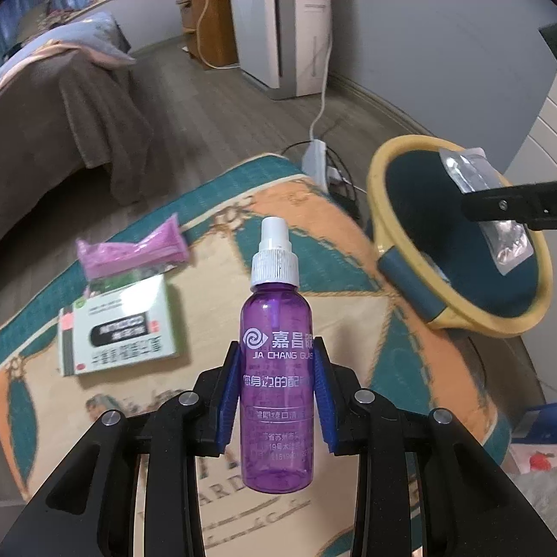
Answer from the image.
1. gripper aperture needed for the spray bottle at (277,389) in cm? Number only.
2.8
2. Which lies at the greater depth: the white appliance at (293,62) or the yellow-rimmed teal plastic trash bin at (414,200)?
white appliance
